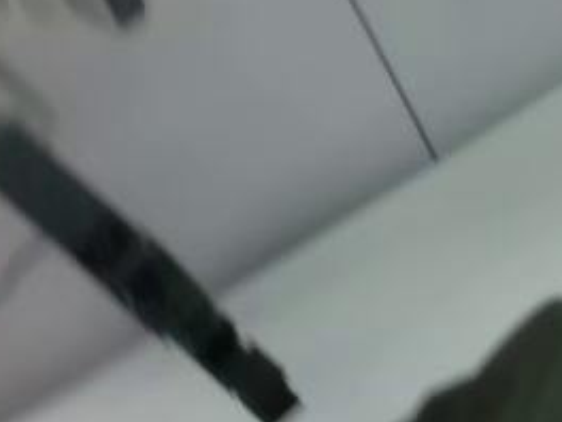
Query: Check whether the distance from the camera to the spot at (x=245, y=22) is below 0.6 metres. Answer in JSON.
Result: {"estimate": false}
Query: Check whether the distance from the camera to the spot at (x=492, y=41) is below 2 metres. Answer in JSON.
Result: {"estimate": true}
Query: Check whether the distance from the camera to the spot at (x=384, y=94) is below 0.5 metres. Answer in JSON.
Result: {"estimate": false}
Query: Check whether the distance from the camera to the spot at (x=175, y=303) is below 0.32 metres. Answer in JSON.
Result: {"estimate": false}
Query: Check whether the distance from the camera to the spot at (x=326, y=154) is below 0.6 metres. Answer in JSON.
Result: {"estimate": false}
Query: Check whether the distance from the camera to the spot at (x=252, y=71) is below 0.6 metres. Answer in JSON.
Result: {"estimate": false}
